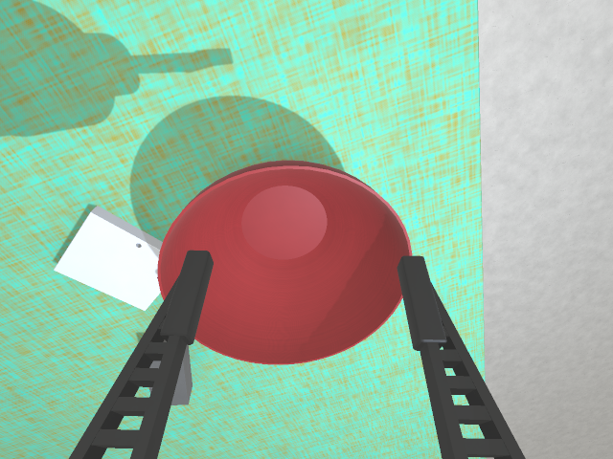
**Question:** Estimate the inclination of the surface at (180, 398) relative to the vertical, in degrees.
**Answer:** 90

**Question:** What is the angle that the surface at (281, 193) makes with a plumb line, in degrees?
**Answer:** 90

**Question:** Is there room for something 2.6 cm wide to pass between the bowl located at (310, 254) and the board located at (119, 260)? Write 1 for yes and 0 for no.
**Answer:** 1

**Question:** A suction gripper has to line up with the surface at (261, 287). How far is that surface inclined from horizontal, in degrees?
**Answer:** 53

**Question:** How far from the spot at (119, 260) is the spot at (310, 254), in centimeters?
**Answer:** 21.0

